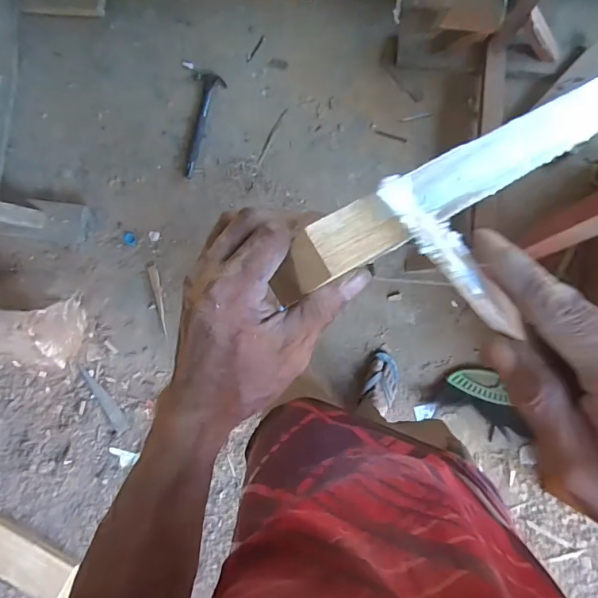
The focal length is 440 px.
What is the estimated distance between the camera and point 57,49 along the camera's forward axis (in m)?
1.386

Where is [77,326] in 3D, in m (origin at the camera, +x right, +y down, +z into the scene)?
(-0.648, 0.080, 1.300)

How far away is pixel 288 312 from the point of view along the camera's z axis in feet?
0.864

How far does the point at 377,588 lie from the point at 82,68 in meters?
1.624

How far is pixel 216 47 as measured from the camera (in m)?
1.437

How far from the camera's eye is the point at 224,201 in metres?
1.347

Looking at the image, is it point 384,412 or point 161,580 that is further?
point 384,412

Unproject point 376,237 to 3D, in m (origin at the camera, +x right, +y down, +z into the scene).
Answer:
(0.040, -0.032, 0.232)

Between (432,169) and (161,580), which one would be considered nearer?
(432,169)

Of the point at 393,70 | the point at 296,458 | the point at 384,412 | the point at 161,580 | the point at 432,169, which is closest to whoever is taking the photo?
the point at 432,169

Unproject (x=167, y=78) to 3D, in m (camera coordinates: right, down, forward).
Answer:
(-0.427, -0.719, 1.449)

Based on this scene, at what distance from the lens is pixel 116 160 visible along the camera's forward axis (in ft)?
4.543

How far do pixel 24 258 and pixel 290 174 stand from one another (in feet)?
2.760

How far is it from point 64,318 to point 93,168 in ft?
1.569

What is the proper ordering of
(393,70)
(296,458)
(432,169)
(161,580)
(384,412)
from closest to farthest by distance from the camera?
(432,169) < (161,580) < (296,458) < (384,412) < (393,70)

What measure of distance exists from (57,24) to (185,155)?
56.4 cm

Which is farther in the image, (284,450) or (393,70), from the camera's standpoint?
(393,70)

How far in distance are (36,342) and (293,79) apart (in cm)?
108.5

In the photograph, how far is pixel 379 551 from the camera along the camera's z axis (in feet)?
1.068

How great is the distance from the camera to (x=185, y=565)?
314 mm

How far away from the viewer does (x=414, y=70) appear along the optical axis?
1384mm

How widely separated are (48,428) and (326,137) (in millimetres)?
1183

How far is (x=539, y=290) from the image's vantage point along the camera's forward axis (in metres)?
0.196
